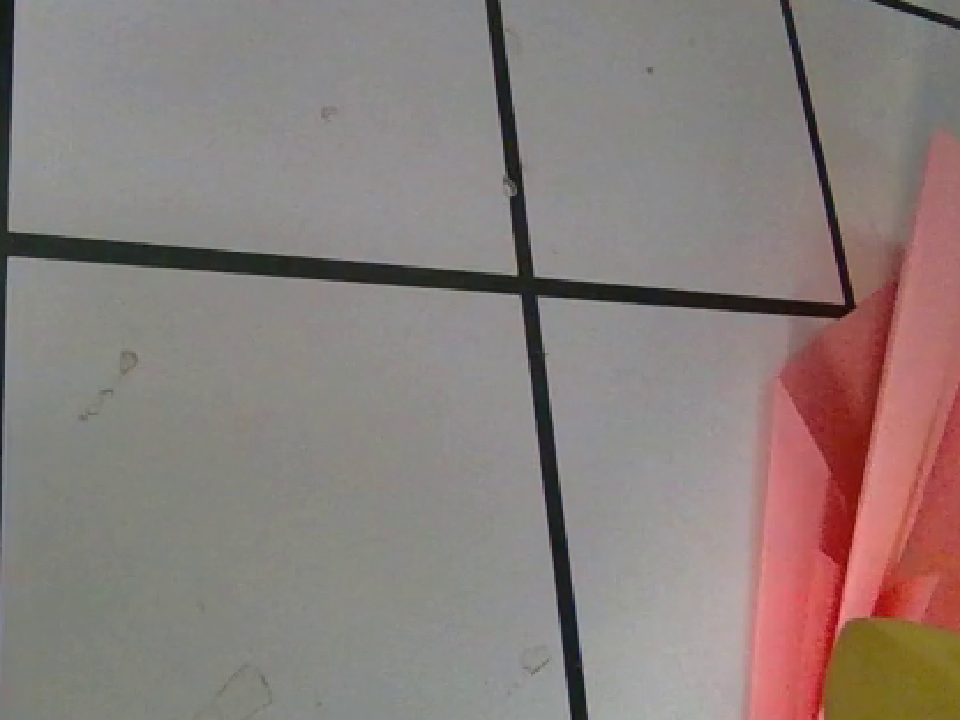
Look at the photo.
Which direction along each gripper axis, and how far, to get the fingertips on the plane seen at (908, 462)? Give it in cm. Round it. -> right by 13 / down by 5 / forward by 11
